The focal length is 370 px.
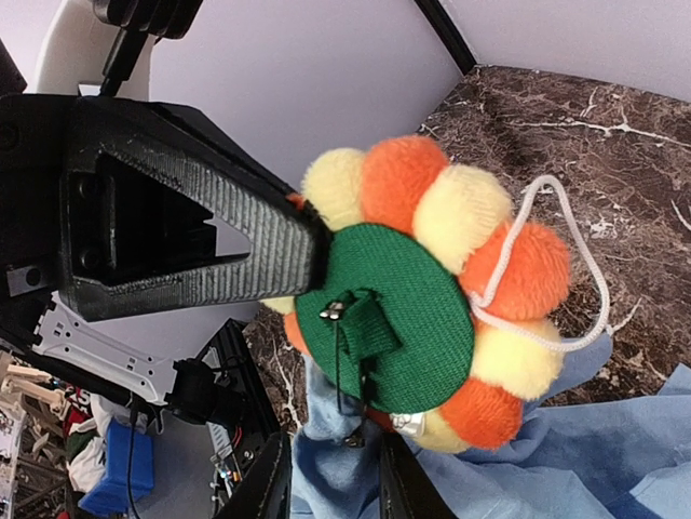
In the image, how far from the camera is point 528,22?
0.448 metres

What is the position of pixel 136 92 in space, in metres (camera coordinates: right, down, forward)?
(-0.074, -0.062, 0.114)

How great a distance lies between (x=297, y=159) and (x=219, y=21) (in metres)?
0.268

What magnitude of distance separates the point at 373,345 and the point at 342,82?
23.94 inches

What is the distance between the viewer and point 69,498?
2.032 meters

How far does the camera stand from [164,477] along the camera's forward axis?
59.9 cm

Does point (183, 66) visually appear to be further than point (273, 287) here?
Yes

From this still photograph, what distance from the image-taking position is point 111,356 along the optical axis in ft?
1.292

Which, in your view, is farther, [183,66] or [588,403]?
[183,66]

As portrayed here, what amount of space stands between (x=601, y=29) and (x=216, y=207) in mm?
564

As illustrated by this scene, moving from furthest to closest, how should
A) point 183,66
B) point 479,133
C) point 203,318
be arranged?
1. point 203,318
2. point 479,133
3. point 183,66

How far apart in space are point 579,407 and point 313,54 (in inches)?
23.89

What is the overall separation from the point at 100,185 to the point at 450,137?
58.3 centimetres

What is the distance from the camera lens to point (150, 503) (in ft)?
1.916

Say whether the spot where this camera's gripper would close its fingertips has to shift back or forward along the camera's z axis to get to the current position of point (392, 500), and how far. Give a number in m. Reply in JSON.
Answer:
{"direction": "back", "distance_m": 0.022}

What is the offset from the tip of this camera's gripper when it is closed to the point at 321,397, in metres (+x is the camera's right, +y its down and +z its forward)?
(-0.004, -0.019, -0.009)

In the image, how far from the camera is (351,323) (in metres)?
0.071

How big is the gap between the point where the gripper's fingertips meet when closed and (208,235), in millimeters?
85

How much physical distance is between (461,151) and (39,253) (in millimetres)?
565

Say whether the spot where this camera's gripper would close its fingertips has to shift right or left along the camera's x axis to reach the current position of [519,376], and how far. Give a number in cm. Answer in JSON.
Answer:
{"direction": "right", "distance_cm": 3.2}

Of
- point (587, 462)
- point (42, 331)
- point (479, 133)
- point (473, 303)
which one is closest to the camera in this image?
point (473, 303)

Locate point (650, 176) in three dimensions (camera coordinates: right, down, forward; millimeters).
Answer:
(363, -96, 311)

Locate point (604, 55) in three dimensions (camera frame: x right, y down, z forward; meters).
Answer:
(0.386, -0.293, 0.377)

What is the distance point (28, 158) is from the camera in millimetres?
72

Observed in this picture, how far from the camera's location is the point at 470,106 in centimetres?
58.4

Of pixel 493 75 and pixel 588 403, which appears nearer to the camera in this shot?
pixel 588 403

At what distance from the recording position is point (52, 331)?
1.129 feet
